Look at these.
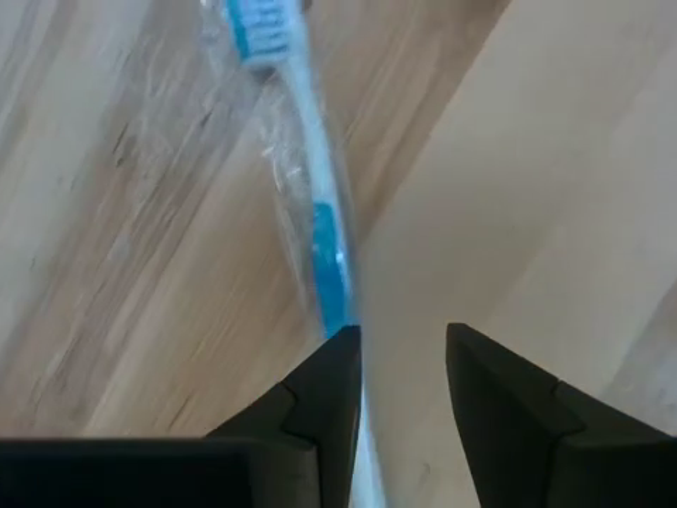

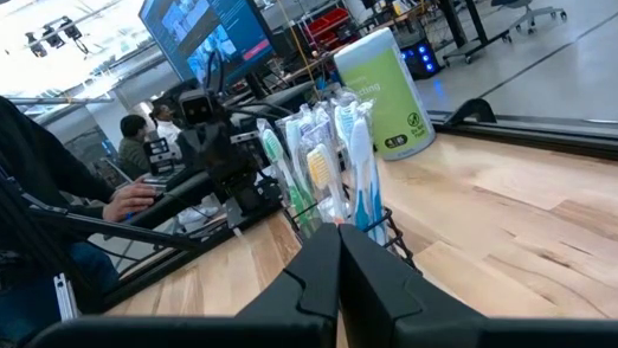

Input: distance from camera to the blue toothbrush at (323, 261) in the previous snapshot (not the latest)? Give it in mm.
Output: 126 mm.
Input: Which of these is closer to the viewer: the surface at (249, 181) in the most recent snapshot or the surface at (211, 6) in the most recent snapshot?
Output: The surface at (249, 181) in the most recent snapshot.
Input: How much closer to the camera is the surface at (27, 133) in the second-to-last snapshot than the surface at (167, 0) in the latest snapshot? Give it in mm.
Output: 1130 mm.
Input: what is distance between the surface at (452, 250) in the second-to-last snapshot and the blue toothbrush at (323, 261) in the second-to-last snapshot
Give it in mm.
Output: 37 mm.
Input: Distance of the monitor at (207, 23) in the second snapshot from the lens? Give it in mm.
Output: 1168 mm.
